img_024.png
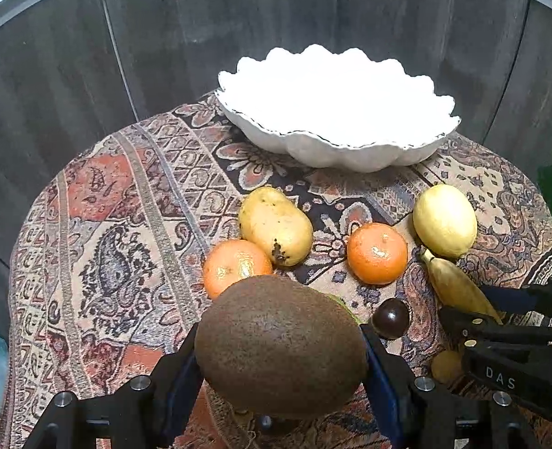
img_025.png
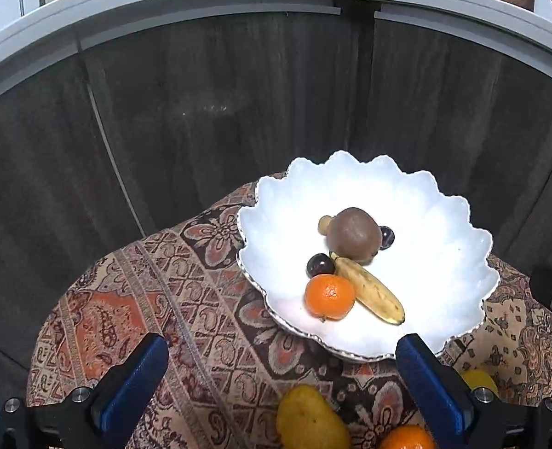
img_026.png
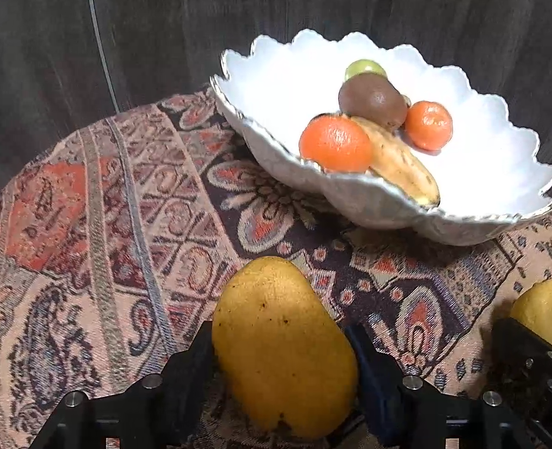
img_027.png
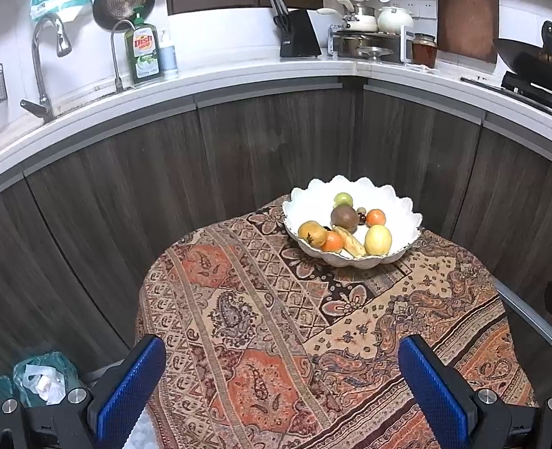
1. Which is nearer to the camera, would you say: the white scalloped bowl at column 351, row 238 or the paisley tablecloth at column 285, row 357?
The paisley tablecloth.
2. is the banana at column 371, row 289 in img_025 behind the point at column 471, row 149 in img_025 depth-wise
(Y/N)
N.
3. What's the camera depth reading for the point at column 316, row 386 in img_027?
~33.2 centimetres.
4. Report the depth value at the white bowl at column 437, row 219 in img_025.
~32.4 centimetres.
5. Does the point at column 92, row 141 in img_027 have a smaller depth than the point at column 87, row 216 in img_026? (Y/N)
N.
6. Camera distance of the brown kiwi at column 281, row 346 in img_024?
~7.6 centimetres.
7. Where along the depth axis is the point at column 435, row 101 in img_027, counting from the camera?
~51.5 centimetres.
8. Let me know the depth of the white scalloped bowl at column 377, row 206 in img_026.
~11.4 centimetres.
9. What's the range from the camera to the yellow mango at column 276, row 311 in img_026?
~9.4 centimetres.
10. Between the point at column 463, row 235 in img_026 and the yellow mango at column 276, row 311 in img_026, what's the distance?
~10.2 centimetres.
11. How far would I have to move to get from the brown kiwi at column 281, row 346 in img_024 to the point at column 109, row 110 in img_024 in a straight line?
~47.7 centimetres.
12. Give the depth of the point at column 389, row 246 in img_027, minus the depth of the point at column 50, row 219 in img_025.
20.5 centimetres.
